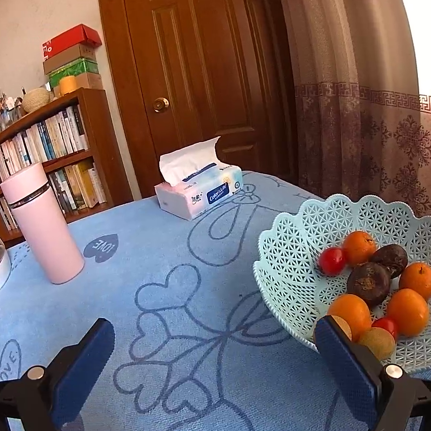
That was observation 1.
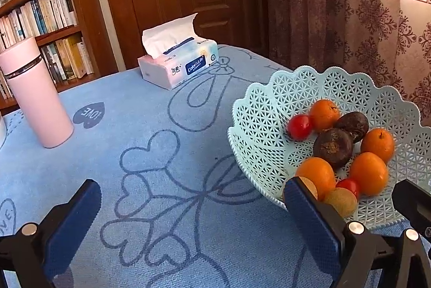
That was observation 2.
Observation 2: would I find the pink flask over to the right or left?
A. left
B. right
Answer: A
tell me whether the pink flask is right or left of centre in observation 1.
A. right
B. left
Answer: B
